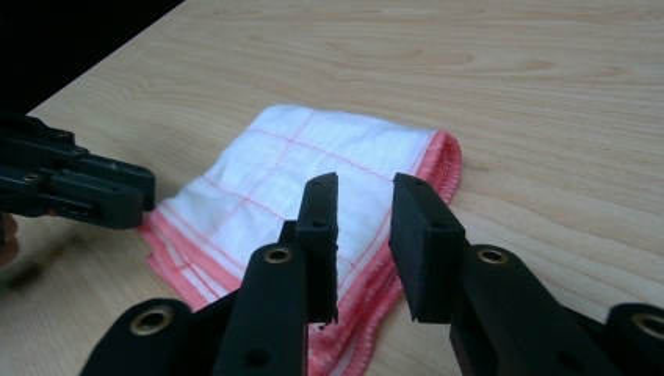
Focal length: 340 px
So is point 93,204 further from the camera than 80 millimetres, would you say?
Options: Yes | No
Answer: Yes
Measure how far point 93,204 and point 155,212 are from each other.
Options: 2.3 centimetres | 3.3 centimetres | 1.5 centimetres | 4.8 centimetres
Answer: 3.3 centimetres
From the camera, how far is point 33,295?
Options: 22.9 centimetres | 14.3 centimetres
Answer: 22.9 centimetres
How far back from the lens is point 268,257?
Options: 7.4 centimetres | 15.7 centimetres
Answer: 7.4 centimetres
